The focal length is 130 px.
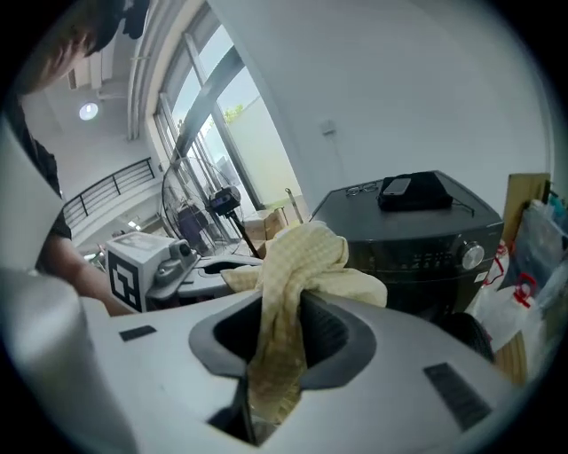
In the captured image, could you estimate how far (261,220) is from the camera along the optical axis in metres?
1.432

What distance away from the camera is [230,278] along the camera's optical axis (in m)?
0.120

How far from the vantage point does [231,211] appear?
890 mm

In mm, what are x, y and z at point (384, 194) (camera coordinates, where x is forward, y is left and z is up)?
(412, -371, 107)

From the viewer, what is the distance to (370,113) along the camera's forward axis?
587mm

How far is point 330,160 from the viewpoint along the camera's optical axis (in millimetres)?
890

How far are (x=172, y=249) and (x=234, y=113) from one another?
196.2 cm

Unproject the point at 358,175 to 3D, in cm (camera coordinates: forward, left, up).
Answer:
(83.7, -53.8, 34.5)

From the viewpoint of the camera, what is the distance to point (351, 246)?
31.2 cm

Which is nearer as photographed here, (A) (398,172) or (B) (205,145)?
(A) (398,172)

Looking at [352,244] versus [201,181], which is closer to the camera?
[352,244]

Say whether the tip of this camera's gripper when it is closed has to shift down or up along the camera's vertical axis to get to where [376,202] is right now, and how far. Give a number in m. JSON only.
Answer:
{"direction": "up", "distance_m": 0.129}

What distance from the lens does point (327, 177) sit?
3.171ft

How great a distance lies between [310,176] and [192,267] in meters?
1.048

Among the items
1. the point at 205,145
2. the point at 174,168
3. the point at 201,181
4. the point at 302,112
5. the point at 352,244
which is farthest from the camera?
the point at 174,168

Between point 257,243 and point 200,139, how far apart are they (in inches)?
84.44

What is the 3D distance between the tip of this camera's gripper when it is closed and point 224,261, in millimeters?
92

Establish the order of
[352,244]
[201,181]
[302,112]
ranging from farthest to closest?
[201,181]
[302,112]
[352,244]

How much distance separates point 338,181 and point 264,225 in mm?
848

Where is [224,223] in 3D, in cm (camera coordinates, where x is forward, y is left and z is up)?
(291.1, 131.3, 2.5)

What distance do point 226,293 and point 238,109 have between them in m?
1.979

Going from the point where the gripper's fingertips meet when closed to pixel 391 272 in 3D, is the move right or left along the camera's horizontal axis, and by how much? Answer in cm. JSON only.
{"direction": "right", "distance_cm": 27.9}

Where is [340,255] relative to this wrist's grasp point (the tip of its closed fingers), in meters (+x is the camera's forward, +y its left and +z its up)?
(0.003, -0.057, 0.025)

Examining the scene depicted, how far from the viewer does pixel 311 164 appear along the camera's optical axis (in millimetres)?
977

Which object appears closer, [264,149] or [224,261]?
[224,261]

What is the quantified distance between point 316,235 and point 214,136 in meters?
2.381

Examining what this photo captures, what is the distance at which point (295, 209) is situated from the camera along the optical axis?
0.781m
